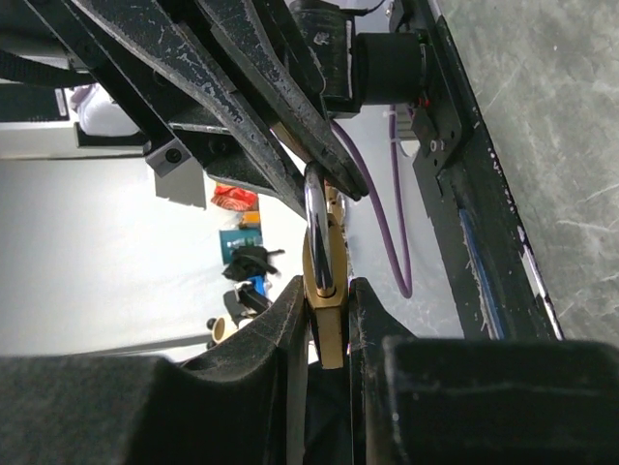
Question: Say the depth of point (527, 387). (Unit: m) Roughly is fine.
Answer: 0.03m

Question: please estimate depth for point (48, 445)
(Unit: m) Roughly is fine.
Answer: 0.03m

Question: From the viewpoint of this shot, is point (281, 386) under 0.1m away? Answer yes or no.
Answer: yes

